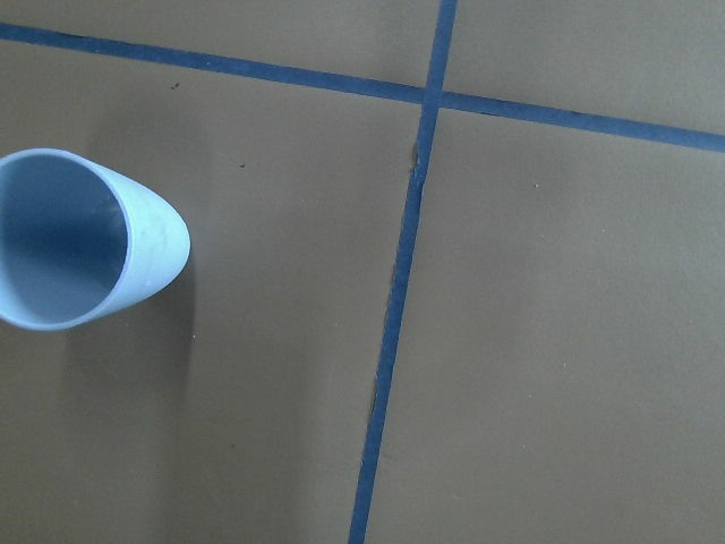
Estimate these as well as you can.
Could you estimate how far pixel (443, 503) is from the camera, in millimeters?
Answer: 331 millimeters
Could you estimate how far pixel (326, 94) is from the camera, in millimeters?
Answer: 325 millimeters
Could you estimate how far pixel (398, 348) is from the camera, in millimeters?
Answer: 329 millimeters
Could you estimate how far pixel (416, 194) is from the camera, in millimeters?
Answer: 326 millimeters
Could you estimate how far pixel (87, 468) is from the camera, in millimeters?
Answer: 336 millimeters
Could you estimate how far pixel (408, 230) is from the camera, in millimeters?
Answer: 327 millimeters
